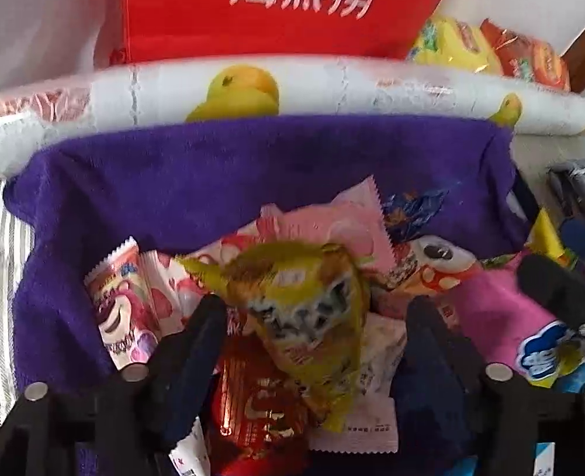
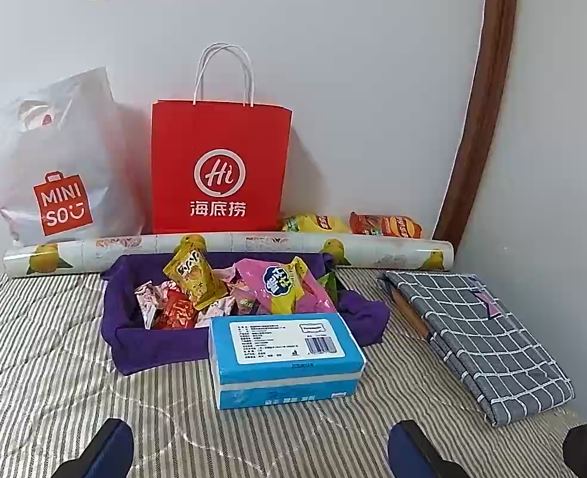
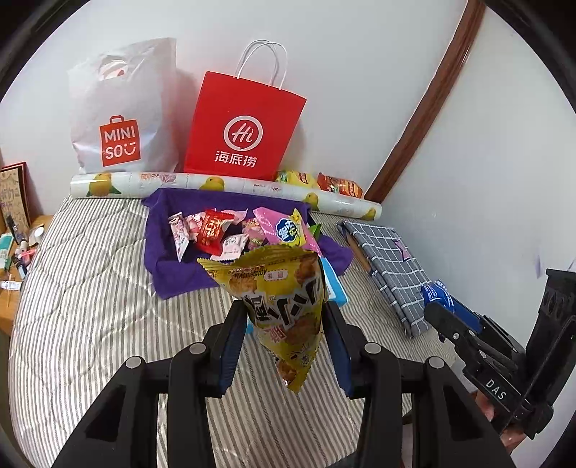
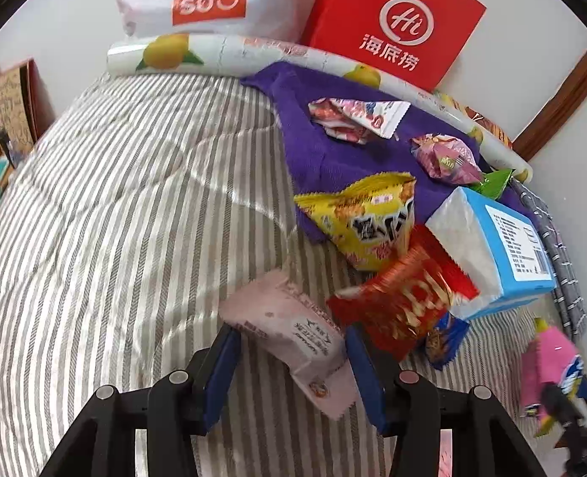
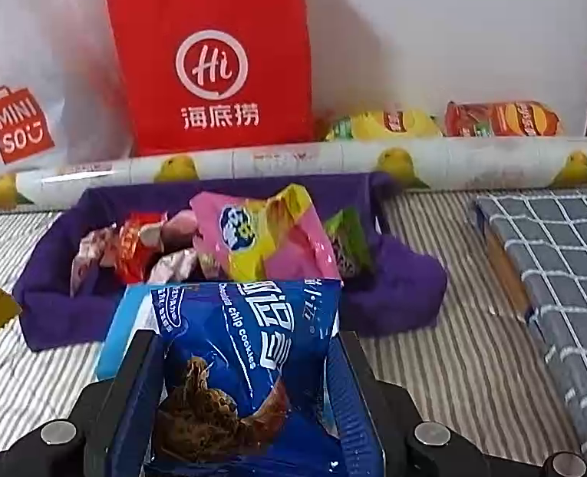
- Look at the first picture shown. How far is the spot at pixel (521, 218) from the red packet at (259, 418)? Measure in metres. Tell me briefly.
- About 0.250 meters.
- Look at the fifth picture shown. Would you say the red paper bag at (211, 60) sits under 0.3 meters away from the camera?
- No.
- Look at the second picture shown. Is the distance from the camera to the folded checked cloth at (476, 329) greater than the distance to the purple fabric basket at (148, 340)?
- Yes.
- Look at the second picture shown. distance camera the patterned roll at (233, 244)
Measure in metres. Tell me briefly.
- Its depth is about 0.597 meters.
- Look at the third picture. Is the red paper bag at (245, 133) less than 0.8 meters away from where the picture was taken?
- Yes.
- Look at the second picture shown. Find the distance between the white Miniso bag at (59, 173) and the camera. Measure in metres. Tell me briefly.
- About 0.483 meters from the camera.
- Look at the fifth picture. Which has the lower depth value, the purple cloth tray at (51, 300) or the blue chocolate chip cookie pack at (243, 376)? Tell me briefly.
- The blue chocolate chip cookie pack, by the look of it.
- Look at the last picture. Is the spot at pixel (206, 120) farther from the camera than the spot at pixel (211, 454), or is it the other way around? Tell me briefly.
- It would be the spot at pixel (206, 120).
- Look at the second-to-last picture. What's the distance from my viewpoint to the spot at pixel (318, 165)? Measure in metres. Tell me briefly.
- The spot at pixel (318, 165) sits about 0.147 meters away.
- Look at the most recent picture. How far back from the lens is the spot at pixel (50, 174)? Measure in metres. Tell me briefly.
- Estimated at 0.532 meters.
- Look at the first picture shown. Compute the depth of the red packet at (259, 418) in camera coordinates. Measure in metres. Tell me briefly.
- Approximately 0.133 meters.
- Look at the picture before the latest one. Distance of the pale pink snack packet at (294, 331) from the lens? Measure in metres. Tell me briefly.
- 0.110 meters.
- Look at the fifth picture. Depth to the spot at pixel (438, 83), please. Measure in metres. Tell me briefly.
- 0.633 meters.
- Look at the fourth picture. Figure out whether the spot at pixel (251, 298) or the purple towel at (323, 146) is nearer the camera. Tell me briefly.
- The spot at pixel (251, 298) sits closer.
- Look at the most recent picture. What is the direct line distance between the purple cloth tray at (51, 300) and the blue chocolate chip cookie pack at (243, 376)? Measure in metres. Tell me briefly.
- Straight line: 0.314 meters.
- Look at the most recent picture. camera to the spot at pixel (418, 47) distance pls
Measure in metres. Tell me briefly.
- It's 0.602 meters away.
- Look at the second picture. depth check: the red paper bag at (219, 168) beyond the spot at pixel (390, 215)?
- No.
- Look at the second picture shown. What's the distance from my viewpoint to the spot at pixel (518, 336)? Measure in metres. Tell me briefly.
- 0.531 meters from the camera.
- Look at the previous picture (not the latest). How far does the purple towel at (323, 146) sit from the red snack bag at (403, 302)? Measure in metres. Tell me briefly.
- 0.109 meters
